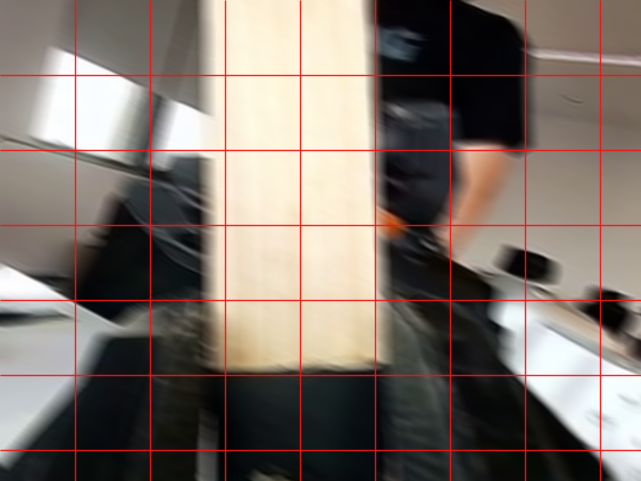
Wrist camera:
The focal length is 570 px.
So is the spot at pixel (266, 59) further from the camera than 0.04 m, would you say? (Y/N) Y
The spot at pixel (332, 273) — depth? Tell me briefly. The spot at pixel (332, 273) sits about 0.096 m away.
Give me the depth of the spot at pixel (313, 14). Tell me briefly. 0.104 m, roughly.
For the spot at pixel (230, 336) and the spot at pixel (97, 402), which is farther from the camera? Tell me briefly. The spot at pixel (230, 336), I'd say.
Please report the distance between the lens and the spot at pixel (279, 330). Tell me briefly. Around 0.093 m.
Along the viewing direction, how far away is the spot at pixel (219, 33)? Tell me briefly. Approximately 0.103 m.
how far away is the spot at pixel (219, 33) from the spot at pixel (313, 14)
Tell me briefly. It comes to 0.017 m.
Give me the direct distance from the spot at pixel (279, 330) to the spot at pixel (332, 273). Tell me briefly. Best guess: 0.013 m.
